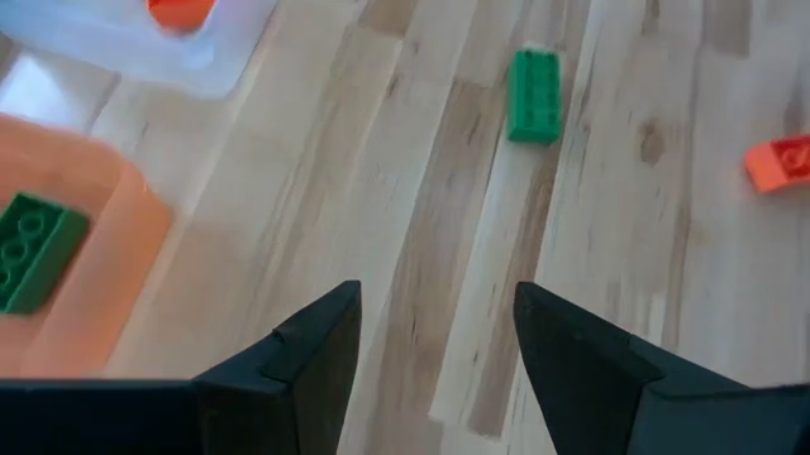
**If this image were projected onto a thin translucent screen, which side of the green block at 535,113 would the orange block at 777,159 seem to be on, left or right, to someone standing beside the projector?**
right

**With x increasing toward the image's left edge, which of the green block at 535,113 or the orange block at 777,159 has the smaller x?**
the orange block

